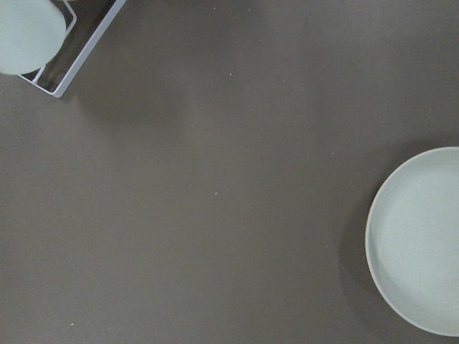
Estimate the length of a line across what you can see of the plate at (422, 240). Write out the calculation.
Physical span ≈ 17.8 cm
Edges: (412, 158), (412, 324)
Span in pixels = 324 − 158 = 166 px
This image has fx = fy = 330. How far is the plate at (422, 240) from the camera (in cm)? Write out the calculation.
Depth = focal length × physical span ÷ span in pixels = 330 × 17.8 ÷ 166 = 35.4 cm
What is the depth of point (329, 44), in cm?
36.2
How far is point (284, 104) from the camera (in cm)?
35.8
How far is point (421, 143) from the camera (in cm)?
36.5
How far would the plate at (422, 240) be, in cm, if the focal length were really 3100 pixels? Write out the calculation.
Depth = focal length × physical span ÷ span in pixels = 3100 × 17.8 ÷ 166 = 332.4 cm
